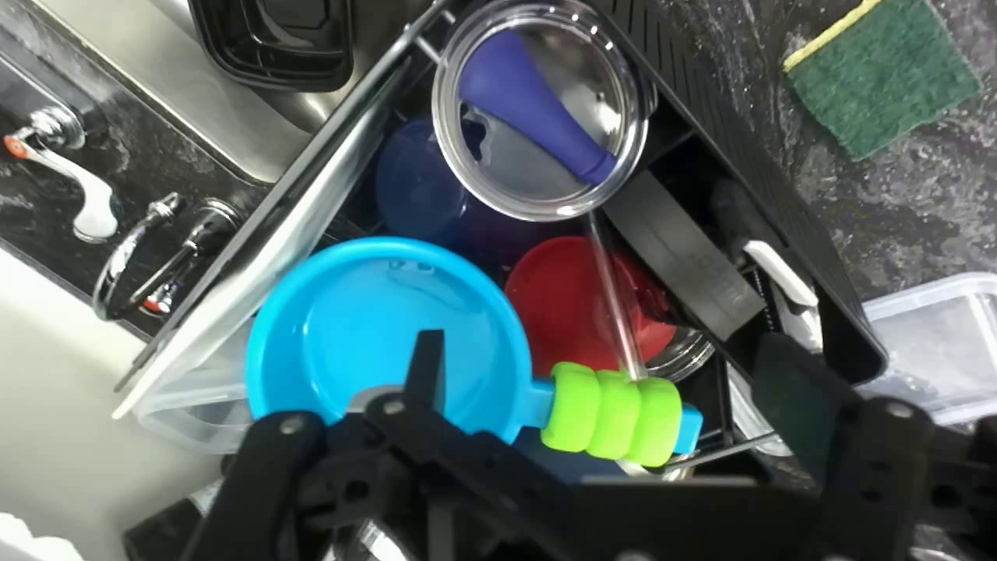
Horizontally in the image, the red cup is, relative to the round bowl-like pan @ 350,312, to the right.
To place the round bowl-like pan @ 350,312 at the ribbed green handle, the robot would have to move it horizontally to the right in the image.
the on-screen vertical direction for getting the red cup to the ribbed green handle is down
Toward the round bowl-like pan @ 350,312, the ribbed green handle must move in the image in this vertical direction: up.
